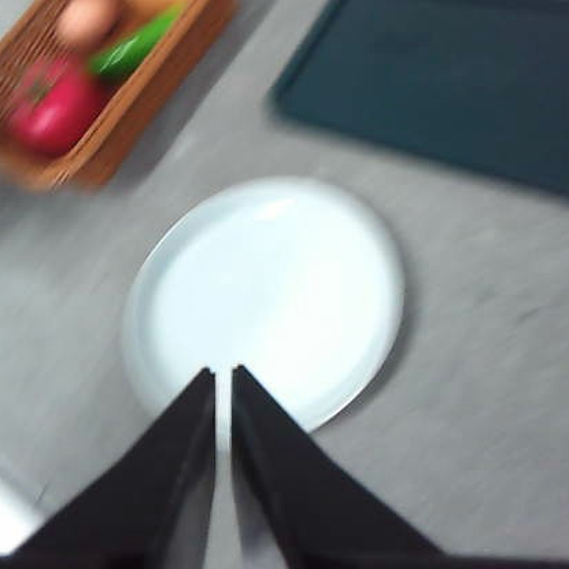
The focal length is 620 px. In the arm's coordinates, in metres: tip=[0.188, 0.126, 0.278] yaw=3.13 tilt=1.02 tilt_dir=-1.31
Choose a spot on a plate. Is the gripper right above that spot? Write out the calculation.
Plate: at (274, 280)
Where the gripper would land: (423, 553)
Error right in the picture: about -0.067 m
Error up in the picture: about 0.169 m
Picture right, in the arm's axes = (cos(yaw), sin(yaw)) = (cos(3.13), sin(3.13)) = (-1.000, 0.012)
Picture up, in the arm's axes = (-sin(yaw), cos(yaw)) = (-0.012, -1.000)
Move = error right * picture right + error up * picture up = -0.067 * (-1.000, 0.012) + 0.169 * (-0.012, -1.000) = (0.065, -0.170) m
Goal = tip + move = (0.188, 0.126) + (0.065, -0.170) = (0.253, -0.044) m
Distance to move = sqrt(0.065^2 + (-0.170)^2) = 0.182 m
Lined up (within 0.02 m)? 0.182 >= 0.02, so no
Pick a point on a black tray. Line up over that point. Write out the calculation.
Black tray: at (516, 85)
Where the gripper would land: (423, 553)
Error right in the picture: about 0.113 m
Error up in the picture: about 0.279 m
Picture right, in the arm's axes = (cos(yaw), sin(yaw)) = (cos(3.13), sin(3.13)) = (-1.000, 0.012)
Picture up, in the arm's axes = (-sin(yaw), cos(yaw)) = (-0.012, -1.000)
Move = error right * picture right + error up * picture up = 0.113 * (-1.000, 0.012) + 0.279 * (-0.012, -1.000) = (-0.116, -0.278) m
Goal = tip + move = (0.188, 0.126) + (-0.116, -0.278) = (0.072, -0.152) m
Distance to move = sqrt((-0.116)^2 + (-0.278)^2) = 0.301 m
Lined up already (within 0.02 m)? 0.301 >= 0.02, so no
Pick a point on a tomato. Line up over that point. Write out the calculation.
Tomato: at (59, 102)
Where the gripper would land: (423, 553)
Error right in the picture: about -0.214 m
Error up in the picture: about 0.324 m
Picture right, in the arm's axes = (cos(yaw), sin(yaw)) = (cos(3.13), sin(3.13)) = (-1.000, 0.012)
Picture up, in the arm's axes = (-sin(yaw), cos(yaw)) = (-0.012, -1.000)
Move = error right * picture right + error up * picture up = -0.214 * (-1.000, 0.012) + 0.324 * (-0.012, -1.000) = (0.210, -0.327) m
Goal = tip + move = (0.188, 0.126) + (0.210, -0.327) = (0.398, -0.201) m
Distance to move = sqrt(0.210^2 + (-0.327)^2) = 0.389 m
Lined up already (within 0.02 m)? 0.389 >= 0.02, so no
